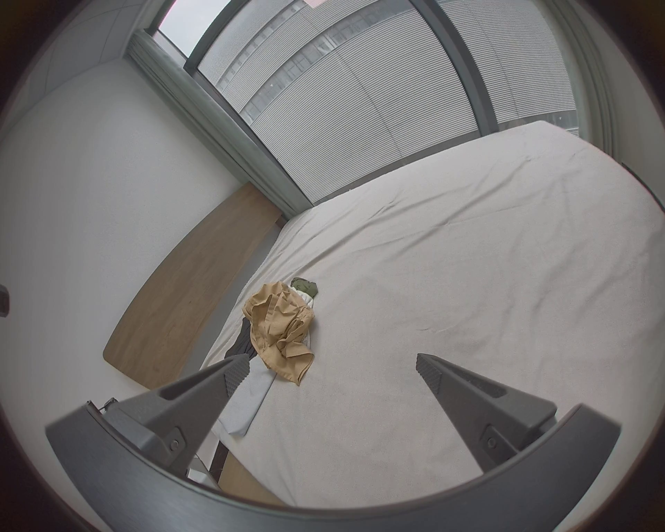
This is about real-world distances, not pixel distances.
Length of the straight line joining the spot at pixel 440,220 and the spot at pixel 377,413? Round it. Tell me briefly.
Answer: Straight line: 21 inches.
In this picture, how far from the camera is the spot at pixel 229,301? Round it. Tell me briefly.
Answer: Looks like 40 inches.
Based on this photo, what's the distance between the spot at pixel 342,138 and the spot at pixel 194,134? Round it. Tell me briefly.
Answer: Estimated: 47 inches.
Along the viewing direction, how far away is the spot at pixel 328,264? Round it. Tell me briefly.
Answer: The spot at pixel 328,264 sits about 27 inches away.
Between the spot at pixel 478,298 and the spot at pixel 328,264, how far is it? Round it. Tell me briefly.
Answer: That's roughly 20 inches.
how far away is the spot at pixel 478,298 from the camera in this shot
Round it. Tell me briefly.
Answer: I'd estimate 11 inches.
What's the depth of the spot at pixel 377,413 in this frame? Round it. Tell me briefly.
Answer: The depth is 11 inches.
